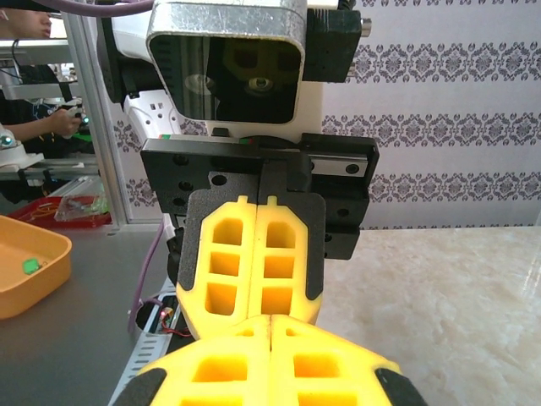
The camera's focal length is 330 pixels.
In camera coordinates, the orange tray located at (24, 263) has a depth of 60.4 cm.
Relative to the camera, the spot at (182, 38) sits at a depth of 8.4 cm.
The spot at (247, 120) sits 11.8 cm from the camera.
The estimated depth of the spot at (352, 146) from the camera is 14.8 cm.
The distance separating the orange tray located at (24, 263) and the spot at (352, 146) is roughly 68.1 cm.
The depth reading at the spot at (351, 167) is 14.9 cm.
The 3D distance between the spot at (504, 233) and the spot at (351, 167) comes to 72.5 cm.
